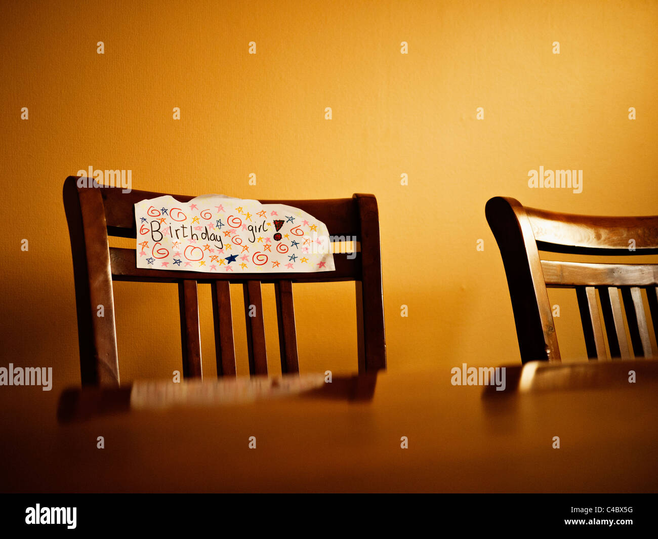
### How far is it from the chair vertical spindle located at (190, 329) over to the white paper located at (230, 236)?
0.158 metres

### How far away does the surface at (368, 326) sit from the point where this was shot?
0.900 metres

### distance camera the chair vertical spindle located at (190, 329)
0.823 metres

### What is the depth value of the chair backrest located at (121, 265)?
0.821 metres

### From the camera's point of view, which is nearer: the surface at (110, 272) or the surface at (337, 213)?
The surface at (110, 272)

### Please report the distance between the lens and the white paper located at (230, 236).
0.907 metres

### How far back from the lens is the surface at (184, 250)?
0.875 metres

